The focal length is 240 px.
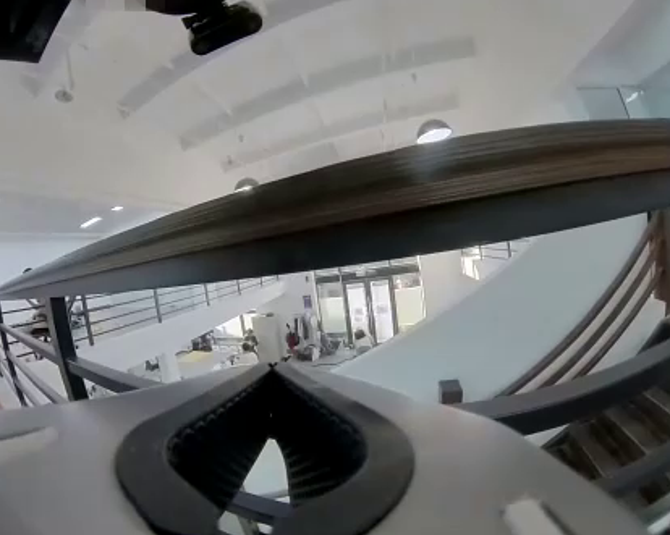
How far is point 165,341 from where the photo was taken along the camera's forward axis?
2.892 metres

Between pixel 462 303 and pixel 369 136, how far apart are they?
174.61 inches

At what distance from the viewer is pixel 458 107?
13.116ft

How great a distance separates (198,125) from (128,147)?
1217 millimetres

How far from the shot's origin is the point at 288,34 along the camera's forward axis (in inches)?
81.03

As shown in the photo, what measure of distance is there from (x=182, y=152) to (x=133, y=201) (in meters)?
1.488

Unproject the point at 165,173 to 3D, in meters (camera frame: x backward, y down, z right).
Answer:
(-3.256, -1.567, -2.737)

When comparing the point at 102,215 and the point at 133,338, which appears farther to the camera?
the point at 102,215

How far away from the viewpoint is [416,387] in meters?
1.506

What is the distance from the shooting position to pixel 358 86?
322.0 centimetres

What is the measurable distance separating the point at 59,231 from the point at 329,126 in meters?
6.959

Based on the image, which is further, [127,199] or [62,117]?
[127,199]

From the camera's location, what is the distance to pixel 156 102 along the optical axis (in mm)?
2365

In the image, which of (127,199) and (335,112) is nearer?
(127,199)

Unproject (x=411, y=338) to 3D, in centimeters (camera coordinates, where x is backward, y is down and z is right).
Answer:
(-148.9, 42.7, 47.0)

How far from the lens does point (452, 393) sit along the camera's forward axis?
4.495 feet

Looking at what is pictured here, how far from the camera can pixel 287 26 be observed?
1.868 m

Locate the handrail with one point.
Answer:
[441,188]
